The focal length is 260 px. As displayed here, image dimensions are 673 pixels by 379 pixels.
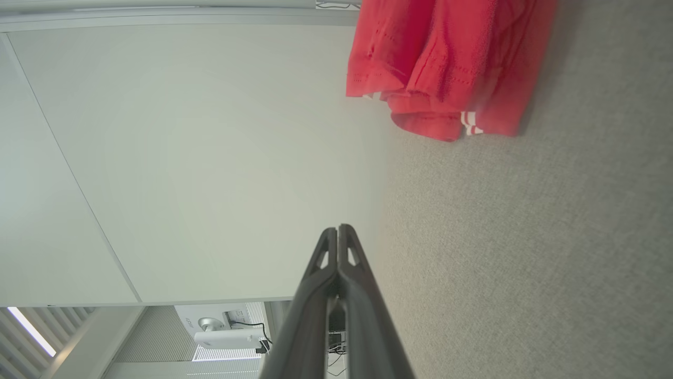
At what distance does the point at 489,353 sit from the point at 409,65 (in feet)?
0.70

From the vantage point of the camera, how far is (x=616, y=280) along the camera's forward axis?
10.9cm

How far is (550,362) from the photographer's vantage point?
14.3cm

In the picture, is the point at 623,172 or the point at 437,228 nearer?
the point at 623,172

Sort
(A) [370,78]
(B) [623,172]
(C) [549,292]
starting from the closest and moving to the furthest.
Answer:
1. (B) [623,172]
2. (C) [549,292]
3. (A) [370,78]

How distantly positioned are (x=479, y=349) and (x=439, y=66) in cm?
20.5

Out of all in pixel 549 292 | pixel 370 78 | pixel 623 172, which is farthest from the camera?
pixel 370 78

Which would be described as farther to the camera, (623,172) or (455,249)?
(455,249)

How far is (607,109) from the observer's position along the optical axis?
4.28 inches

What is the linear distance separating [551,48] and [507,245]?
4.58 inches

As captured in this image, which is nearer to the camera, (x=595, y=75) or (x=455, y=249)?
(x=595, y=75)

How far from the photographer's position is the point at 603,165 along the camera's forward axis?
110mm

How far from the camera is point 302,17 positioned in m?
0.67

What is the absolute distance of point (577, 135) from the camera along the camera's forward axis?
0.12 m

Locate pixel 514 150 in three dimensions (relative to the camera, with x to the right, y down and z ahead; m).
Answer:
(0.112, -0.037, 0.160)

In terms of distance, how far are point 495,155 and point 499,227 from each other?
50mm

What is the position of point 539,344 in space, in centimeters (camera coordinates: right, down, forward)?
(12.0, 8.0, 14.8)

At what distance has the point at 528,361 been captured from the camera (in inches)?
6.14

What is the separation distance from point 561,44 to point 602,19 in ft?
0.07

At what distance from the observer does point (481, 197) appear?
0.19 metres

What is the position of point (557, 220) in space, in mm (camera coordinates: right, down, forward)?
(117, 6, 134)

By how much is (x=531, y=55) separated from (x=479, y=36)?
0.04m

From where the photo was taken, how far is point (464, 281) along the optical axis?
0.698 ft
